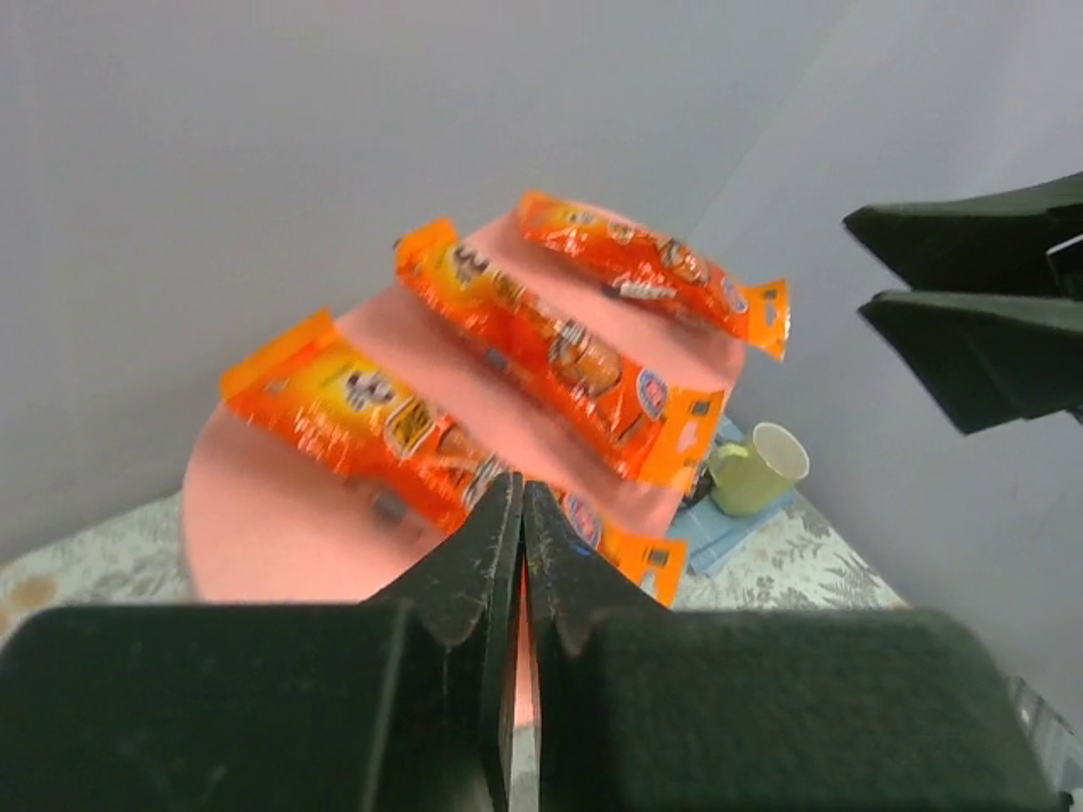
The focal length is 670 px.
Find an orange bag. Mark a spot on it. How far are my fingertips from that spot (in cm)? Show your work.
Where the fingertips would meet: pixel (522, 492), depth ≈ 14.9 cm
Orange bag: pixel (640, 266), depth ≈ 39.5 cm
Forward = object depth - fingertip depth = 39.5 - 14.9 = 24.6 cm
Right of the fingertips ≈ 6.8 cm
Down from the fingertips ≈ -10.5 cm
Distance = √(forward² + right² + down²) = √(24.6² + 6.8² + (-10.5)²) = 27.6 cm
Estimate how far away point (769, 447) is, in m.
0.806
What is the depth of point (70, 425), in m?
0.474
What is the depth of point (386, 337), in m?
0.310
